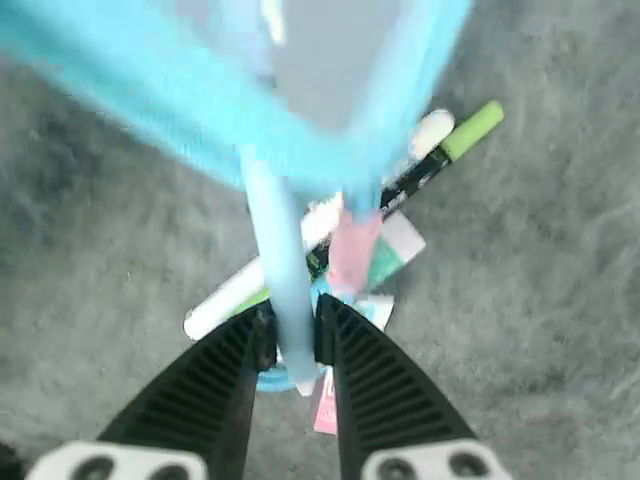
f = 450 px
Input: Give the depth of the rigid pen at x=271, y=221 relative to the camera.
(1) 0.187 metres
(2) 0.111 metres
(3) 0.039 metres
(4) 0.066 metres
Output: 2
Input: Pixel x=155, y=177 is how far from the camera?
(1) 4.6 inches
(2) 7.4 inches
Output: 2
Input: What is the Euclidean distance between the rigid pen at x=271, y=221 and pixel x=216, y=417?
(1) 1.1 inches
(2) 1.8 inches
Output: 2
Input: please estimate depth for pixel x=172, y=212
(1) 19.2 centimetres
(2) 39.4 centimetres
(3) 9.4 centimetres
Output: 1
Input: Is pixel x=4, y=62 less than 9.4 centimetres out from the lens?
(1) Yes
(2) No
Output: 2
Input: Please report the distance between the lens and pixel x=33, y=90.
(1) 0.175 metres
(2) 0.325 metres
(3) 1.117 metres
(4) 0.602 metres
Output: 1
